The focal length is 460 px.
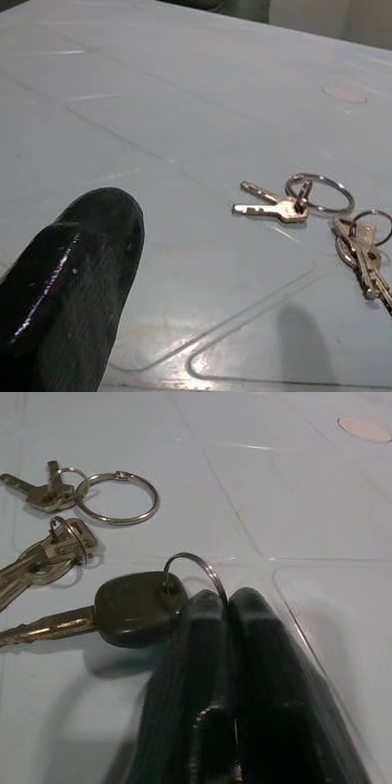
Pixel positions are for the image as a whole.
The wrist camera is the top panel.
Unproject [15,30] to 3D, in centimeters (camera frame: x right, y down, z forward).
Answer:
(-18.1, -16.7, 46.8)

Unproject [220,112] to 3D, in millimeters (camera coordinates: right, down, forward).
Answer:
(20, -67, 357)

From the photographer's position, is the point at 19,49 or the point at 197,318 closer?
the point at 197,318

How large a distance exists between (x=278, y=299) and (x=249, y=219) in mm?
56

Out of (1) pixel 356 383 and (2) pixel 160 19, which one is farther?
(2) pixel 160 19

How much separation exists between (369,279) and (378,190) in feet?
0.31

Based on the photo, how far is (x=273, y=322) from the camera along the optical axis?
0.17 meters

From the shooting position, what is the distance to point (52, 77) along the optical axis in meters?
0.36

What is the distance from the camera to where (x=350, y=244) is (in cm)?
22.0

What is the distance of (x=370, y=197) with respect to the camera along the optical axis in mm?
268

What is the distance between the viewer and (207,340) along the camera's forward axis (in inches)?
6.43

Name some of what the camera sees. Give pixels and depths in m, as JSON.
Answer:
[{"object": "keys", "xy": [318, 196], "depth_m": 0.260}]

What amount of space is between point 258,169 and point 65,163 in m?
0.11

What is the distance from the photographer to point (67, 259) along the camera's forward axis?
2.82 inches

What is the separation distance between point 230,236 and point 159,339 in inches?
2.75

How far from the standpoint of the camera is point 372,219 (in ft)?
0.81

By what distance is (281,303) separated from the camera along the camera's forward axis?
18.3cm

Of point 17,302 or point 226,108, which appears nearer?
point 17,302
